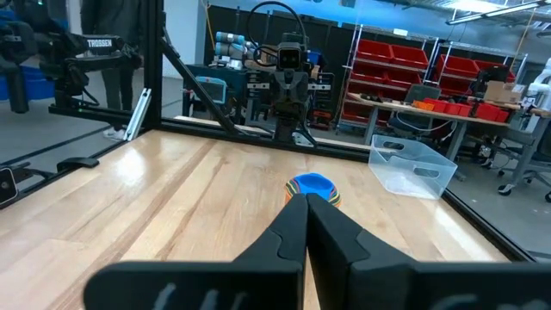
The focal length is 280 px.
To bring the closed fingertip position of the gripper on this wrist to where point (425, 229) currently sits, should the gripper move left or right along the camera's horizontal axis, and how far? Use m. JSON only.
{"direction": "right", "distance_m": 0.237}

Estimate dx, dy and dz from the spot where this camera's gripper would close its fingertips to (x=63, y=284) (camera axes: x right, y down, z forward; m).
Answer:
(-0.212, 0.102, 0.154)

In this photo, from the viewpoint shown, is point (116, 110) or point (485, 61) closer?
point (116, 110)

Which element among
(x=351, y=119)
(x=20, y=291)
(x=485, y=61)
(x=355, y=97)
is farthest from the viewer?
(x=485, y=61)

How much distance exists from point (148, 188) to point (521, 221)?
3012mm

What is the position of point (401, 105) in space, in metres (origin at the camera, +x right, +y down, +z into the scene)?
(1.360, -0.557, 3.036)

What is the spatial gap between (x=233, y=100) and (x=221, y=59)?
387 mm

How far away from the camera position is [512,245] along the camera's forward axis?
1.436 ft

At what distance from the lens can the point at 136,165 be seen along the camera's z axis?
20.49 inches

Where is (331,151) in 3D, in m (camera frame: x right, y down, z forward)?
(0.144, -0.013, 0.740)

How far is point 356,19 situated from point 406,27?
2.407 feet

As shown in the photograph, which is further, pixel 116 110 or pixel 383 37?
pixel 383 37

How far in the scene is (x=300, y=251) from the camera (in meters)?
0.064

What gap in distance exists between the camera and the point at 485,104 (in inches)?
116.29

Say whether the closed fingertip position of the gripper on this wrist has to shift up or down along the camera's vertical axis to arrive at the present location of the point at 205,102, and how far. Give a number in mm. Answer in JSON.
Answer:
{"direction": "up", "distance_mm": 157}

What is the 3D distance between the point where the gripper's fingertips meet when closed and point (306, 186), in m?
0.278

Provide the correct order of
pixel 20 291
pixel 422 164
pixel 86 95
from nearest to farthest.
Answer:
pixel 20 291
pixel 422 164
pixel 86 95

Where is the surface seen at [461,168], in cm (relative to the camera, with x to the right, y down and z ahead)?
(228.7, 14.3, 345.0)

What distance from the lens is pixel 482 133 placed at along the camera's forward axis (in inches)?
128.05

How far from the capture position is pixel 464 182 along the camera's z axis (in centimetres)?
303.9

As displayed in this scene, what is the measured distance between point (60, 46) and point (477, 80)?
4.113 meters

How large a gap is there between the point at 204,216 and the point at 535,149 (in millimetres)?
3625

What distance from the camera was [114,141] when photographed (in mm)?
626

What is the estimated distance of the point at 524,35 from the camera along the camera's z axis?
12.580ft

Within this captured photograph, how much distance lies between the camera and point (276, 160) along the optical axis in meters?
0.660

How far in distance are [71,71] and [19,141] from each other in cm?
231.7

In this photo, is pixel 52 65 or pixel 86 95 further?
pixel 86 95
